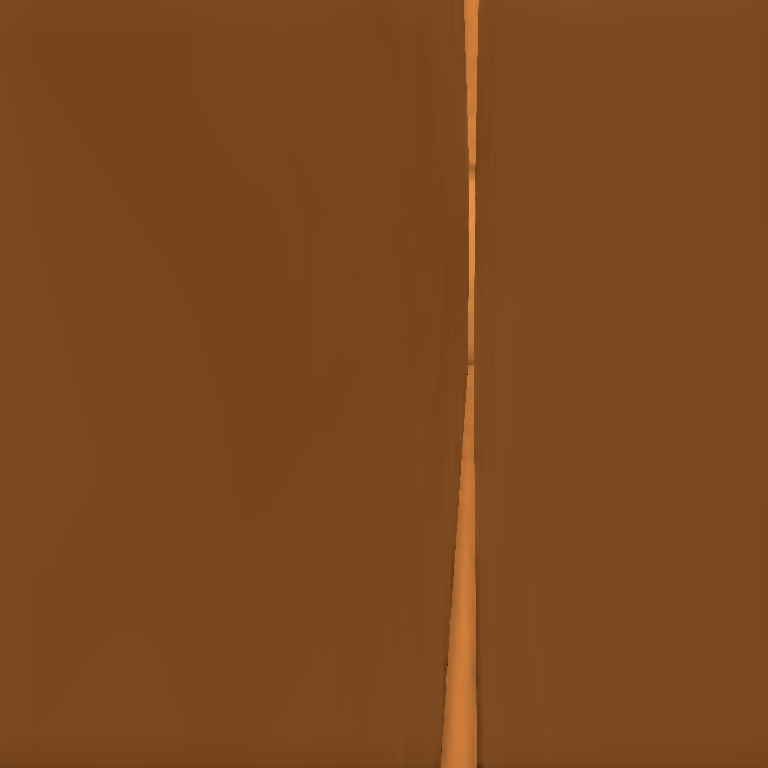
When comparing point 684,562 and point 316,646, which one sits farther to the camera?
point 316,646

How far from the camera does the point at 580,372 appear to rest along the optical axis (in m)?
0.070

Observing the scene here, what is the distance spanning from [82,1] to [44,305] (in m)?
0.064

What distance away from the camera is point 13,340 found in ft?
0.198

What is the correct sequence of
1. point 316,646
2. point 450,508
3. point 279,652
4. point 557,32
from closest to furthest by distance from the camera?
point 557,32, point 279,652, point 316,646, point 450,508

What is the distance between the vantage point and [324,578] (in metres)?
0.189

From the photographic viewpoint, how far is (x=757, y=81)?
1.06 inches

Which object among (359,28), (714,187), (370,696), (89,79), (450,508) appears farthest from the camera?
(450,508)

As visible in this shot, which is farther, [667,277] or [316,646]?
[316,646]

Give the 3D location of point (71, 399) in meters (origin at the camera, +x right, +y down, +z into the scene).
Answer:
(-0.063, 0.003, 0.069)

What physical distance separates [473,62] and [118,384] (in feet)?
13.702

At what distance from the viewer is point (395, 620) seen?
1.212 feet

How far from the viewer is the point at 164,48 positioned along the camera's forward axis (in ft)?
0.293

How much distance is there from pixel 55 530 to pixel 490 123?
0.603 m

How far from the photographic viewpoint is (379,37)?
289mm

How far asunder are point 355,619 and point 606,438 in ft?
0.816

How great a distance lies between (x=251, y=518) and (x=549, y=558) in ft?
0.328

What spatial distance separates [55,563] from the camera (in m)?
0.067

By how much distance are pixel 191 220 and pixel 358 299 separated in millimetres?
149

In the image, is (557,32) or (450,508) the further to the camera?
(450,508)

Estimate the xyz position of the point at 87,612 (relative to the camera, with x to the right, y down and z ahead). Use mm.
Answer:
(-63, 48, 72)

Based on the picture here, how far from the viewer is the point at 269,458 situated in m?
0.137

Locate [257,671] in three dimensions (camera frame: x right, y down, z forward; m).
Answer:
(-0.048, 0.110, 0.130)
